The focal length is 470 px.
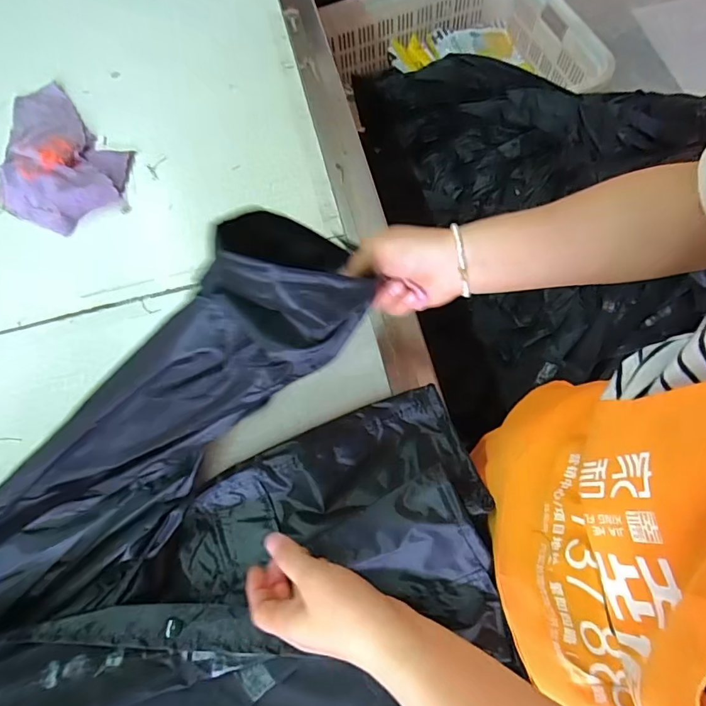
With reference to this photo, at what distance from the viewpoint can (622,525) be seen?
9.89 inches

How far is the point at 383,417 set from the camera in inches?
18.16

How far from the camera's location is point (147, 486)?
0.44 meters

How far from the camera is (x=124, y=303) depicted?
538 millimetres

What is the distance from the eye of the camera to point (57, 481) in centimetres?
42.5

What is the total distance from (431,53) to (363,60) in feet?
0.71

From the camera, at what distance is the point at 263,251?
38.0 centimetres

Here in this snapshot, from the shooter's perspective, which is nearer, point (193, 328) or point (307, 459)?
point (193, 328)

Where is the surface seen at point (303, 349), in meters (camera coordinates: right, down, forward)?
(-0.036, -0.003, 0.345)

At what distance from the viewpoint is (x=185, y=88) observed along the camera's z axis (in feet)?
2.15

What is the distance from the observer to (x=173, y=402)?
38.2 cm

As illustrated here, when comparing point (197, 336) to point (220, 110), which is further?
point (220, 110)

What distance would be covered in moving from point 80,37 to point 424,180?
1.942 ft

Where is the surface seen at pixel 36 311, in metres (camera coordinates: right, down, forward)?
(-0.360, -0.047, 0.552)

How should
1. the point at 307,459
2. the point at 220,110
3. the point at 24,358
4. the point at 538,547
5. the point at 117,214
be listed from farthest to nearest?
the point at 220,110 → the point at 117,214 → the point at 24,358 → the point at 307,459 → the point at 538,547

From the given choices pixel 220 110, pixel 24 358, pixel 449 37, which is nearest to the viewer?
pixel 24 358

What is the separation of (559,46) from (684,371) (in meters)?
1.43

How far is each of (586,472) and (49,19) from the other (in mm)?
905

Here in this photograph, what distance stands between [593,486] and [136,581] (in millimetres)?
374

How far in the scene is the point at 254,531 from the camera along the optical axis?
0.44 metres

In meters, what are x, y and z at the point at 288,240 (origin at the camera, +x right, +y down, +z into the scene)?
(-0.053, -0.093, 0.394)

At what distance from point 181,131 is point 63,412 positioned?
0.38 metres

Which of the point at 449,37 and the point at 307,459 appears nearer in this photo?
the point at 307,459
